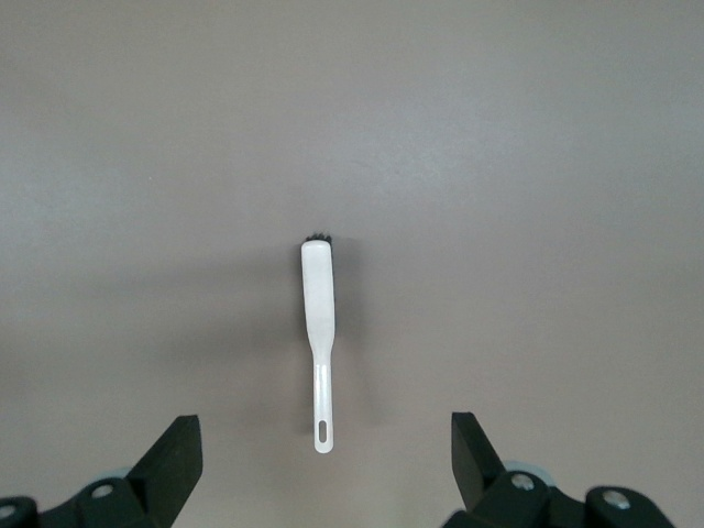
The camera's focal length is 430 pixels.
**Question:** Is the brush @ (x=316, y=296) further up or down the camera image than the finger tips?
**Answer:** up

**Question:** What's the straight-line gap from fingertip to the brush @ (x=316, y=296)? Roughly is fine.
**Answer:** 40 cm

